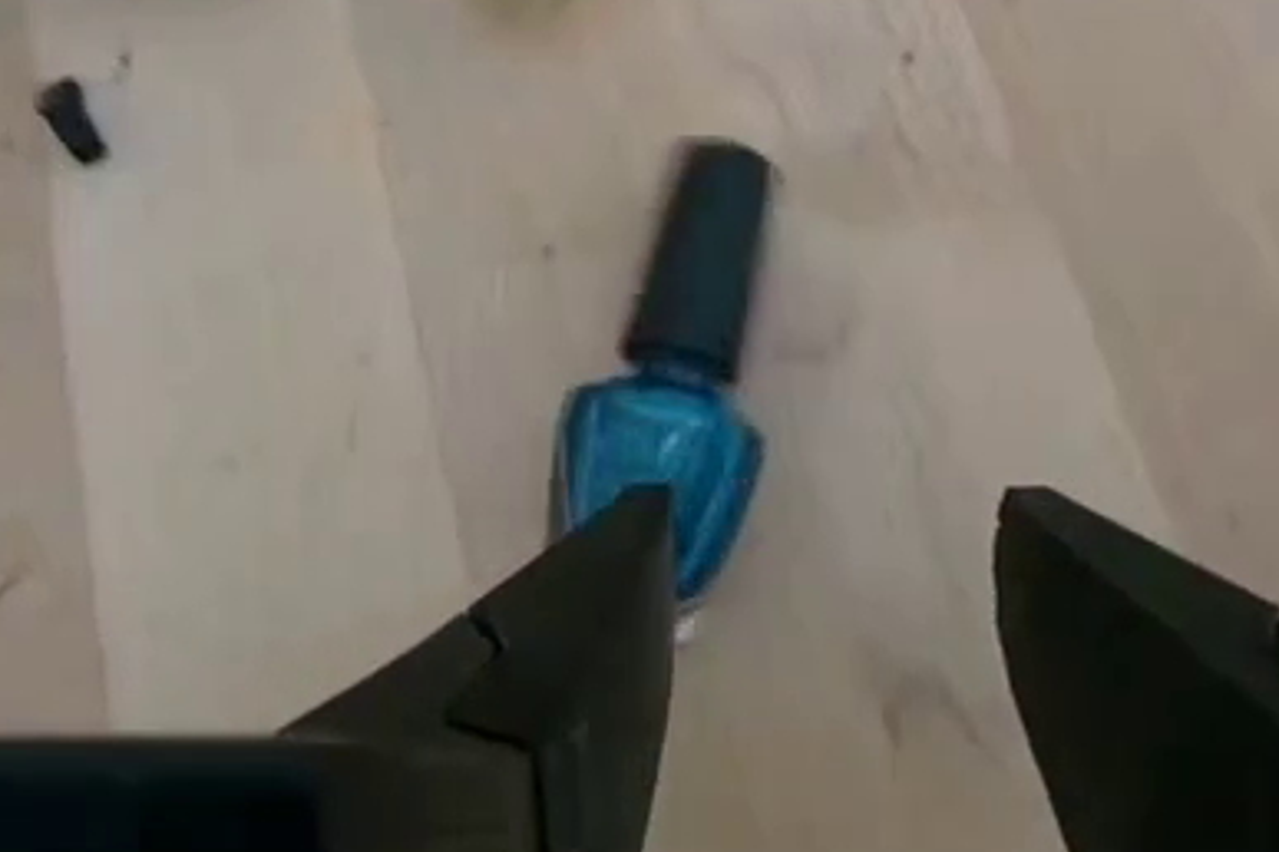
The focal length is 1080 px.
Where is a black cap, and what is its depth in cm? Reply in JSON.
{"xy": [689, 328], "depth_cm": 14.0}
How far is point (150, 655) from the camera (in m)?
0.137
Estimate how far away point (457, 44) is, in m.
0.169
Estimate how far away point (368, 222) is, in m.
0.158
